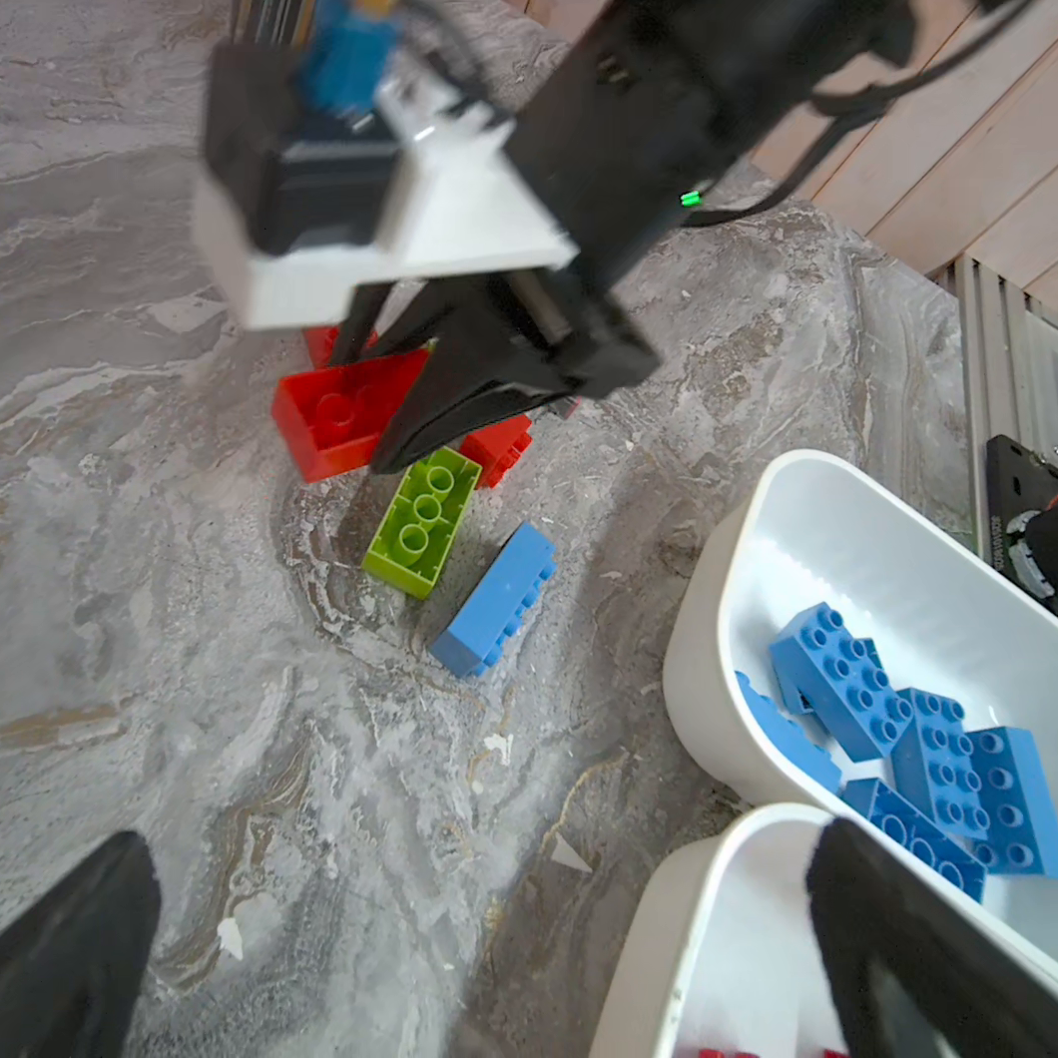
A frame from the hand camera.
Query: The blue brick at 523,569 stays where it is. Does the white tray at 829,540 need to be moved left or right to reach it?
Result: left
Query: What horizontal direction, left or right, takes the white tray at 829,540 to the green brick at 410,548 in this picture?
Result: left
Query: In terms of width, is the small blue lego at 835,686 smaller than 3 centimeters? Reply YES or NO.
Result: NO
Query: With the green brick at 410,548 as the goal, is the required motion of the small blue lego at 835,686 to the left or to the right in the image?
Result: left
